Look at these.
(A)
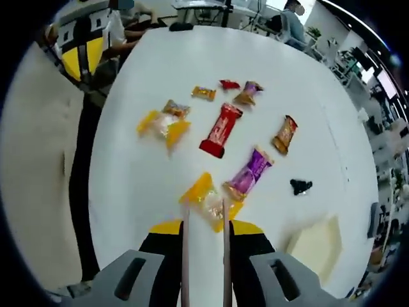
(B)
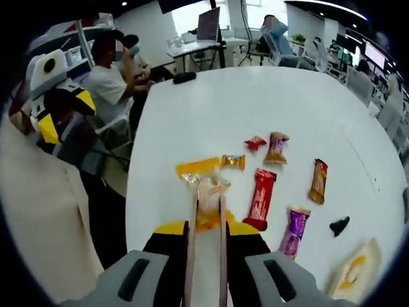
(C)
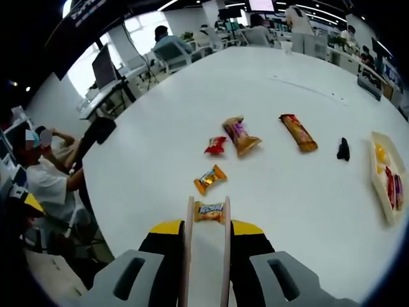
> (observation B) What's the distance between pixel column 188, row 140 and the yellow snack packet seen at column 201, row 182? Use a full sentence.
Between pixel column 188, row 140 and the yellow snack packet seen at column 201, row 182, the distance is 17.8 cm.
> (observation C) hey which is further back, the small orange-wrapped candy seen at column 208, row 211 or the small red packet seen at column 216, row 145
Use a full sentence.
Comparing the small orange-wrapped candy seen at column 208, row 211 with the small red packet seen at column 216, row 145, the object at greater depth is the small red packet.
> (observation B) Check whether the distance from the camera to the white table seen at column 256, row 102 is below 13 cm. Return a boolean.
false
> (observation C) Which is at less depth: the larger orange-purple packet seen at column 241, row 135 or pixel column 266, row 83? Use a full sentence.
Of the two, the larger orange-purple packet seen at column 241, row 135 and pixel column 266, row 83, the one nearest the camera is the larger orange-purple packet seen at column 241, row 135.
